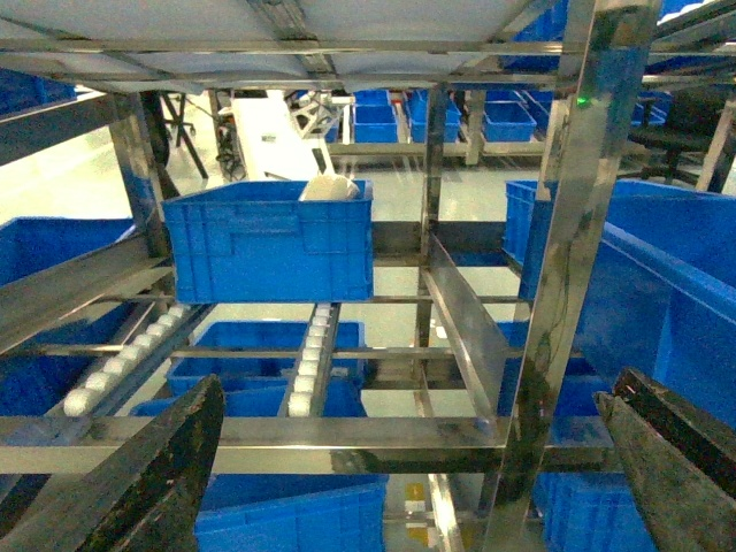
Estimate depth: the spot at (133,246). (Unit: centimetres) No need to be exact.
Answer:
102 centimetres.
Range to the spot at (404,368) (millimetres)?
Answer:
1380 millimetres.
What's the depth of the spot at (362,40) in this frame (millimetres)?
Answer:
487 millimetres.
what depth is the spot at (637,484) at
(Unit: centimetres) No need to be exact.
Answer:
9 centimetres.
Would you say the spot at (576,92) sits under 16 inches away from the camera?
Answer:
Yes.
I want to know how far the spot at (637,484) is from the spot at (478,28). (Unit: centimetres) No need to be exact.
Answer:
45 centimetres.
